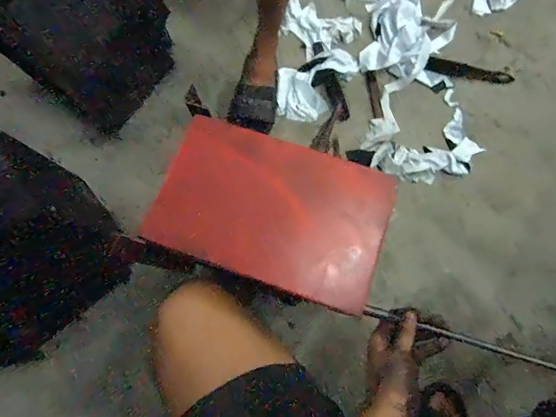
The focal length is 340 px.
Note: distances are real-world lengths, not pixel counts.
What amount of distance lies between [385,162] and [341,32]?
41.9 cm

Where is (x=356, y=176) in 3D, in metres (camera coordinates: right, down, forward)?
(0.105, -0.043, 0.465)

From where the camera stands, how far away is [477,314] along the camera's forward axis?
31.88 inches

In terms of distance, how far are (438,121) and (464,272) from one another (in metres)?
0.396

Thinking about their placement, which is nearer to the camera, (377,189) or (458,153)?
(377,189)

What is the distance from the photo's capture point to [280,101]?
0.930 meters

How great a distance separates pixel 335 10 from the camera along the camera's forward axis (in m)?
1.023

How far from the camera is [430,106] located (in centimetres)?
93.1

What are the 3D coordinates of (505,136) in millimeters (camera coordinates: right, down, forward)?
(594, -188, 901)

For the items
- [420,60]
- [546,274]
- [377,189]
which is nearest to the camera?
[377,189]

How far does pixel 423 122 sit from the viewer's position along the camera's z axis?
0.921 metres

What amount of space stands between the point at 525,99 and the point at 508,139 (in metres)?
0.124

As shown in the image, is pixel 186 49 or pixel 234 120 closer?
pixel 234 120

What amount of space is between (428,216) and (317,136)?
0.346 metres

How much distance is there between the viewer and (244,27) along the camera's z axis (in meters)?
1.079

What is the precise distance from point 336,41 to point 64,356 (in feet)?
3.169

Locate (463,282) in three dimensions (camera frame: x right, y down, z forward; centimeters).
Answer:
(44.9, 17.8, 83.4)

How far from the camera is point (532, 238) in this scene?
866mm

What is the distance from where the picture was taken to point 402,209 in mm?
867

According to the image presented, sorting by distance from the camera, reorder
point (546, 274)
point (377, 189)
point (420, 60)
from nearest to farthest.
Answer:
point (377, 189)
point (546, 274)
point (420, 60)

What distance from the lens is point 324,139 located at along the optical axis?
0.898 meters

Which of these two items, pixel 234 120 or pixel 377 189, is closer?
pixel 377 189

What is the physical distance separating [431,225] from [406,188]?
11.1cm
